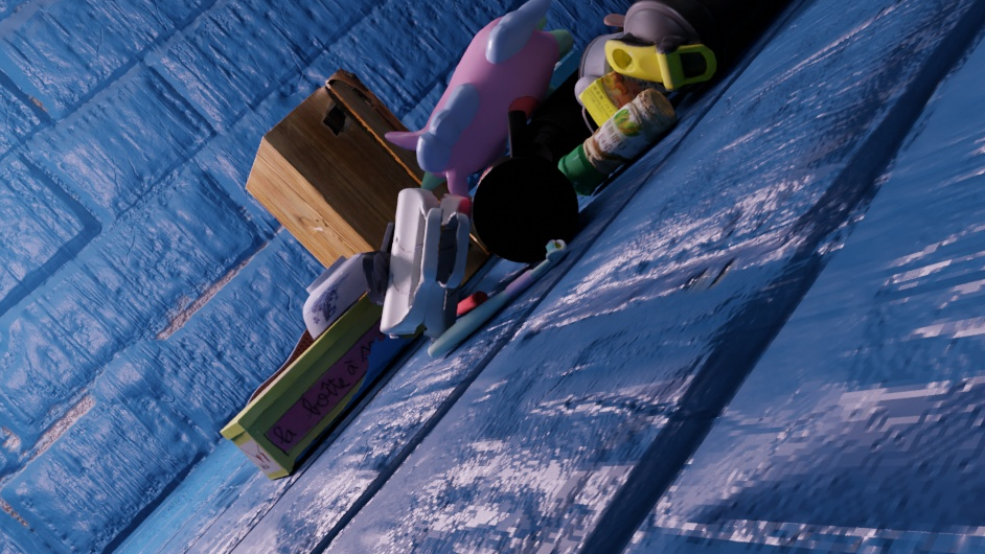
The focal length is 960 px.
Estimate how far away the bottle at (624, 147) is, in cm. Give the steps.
Endpoints: (570, 181), (668, 101)
Real size: about 10.9 cm
Size in the image = sqrt((668 - 570)^2 + (181 - 101)^2) = 127 px
Depth = focal length * real size / size in the image = 960 * 10.9 / 127 = 82.4 cm
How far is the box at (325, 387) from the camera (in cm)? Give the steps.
Endpoints: (381, 306), (246, 455)
Real size: about 21.3 cm
Size in the image = sqrt((381 - 246)^2 + (455 - 306)^2) = 201 px
Depth = focal length * real size / size in the image = 960 * 21.3 / 201 = 101.7 cm
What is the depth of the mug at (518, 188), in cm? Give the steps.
Endpoints: (521, 113), (521, 263)
Real size: about 12.2 cm
Size in the image = 263 - 113 = 150 px
Depth = focal length * real size / size in the image = 960 * 12.2 / 150 = 78.1 cm
